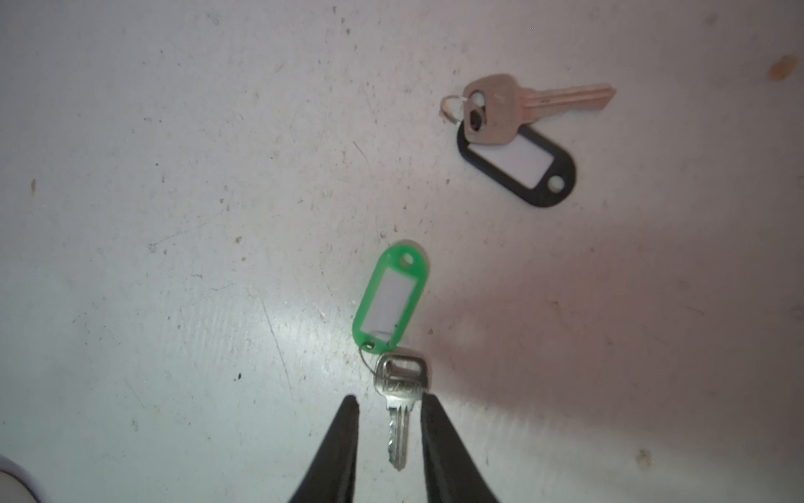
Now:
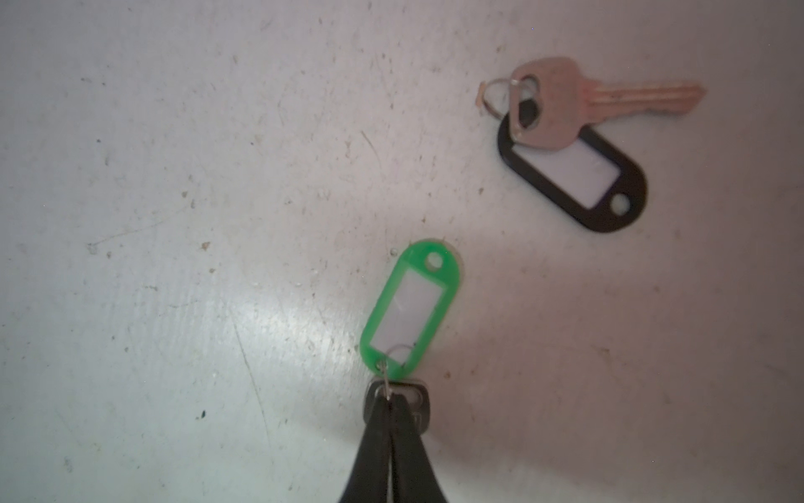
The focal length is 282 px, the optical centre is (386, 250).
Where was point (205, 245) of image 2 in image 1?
[238, 239]
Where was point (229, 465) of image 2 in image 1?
[261, 418]
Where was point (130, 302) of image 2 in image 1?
[182, 289]
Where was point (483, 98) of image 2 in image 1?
[443, 110]
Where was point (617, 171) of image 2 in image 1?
[551, 158]
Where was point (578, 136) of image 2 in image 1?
[518, 133]
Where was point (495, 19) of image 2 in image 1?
[450, 49]
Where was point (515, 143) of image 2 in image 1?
[470, 143]
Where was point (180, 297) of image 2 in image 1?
[219, 282]
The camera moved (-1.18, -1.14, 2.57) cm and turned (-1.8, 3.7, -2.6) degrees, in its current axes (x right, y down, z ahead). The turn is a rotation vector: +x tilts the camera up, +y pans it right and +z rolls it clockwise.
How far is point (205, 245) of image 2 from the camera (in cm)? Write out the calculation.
Match in image 1: (238, 239)
Lens distortion: small
Without the rotation = (238, 239) rotated by (1.8, -3.7, 2.6) degrees = (214, 222)
Disparity in y = 222 − 245 = -23 px
Pixels from centre = 222 − 250 = -28 px
Depth = (focal length × move down − pixels from centre × move ahead) / disparity = (282 × (-1.14) − (-28) × 2.57) / (-23) = (-321.48 − (-71.96)) / (-23) = -249.52 / (-23) = 10.8 cm
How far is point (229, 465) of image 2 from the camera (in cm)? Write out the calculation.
Match in image 1: (261, 418)
Lens distortion: small, but non-square pixels can throw off triangulation
Depth by eye ≈ 11.9 cm
